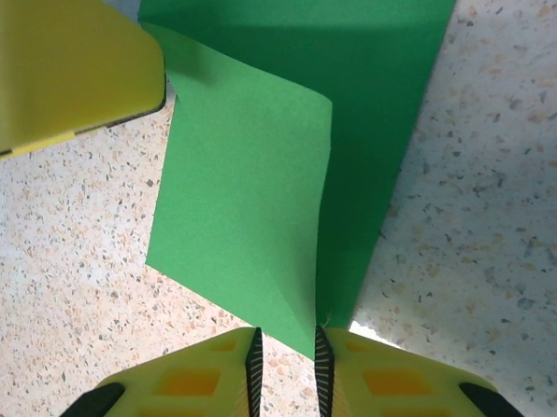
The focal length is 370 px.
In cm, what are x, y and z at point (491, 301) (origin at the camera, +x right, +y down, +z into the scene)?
(5.9, 2.6, 9.9)

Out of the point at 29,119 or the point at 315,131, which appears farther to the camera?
the point at 315,131

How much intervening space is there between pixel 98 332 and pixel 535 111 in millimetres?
210

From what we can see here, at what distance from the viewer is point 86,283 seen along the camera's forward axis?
0.195 m

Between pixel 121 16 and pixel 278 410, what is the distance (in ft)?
0.445

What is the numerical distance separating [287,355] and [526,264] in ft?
0.274

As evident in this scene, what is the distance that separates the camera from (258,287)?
0.139 metres

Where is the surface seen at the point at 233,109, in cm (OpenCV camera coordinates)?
(-1.6, -3.6, 13.2)

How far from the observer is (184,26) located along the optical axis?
0.141 metres

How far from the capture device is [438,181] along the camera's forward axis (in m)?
0.104

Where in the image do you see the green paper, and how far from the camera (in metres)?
[357, 122], 0.114 metres

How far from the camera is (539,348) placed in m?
0.094

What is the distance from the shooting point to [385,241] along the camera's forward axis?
0.371 feet

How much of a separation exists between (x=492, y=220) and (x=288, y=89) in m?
0.074

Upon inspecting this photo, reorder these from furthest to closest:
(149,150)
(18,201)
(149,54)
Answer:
1. (18,201)
2. (149,150)
3. (149,54)

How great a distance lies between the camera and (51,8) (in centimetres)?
6.2

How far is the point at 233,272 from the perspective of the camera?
14.4cm

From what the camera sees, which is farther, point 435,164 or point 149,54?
point 435,164
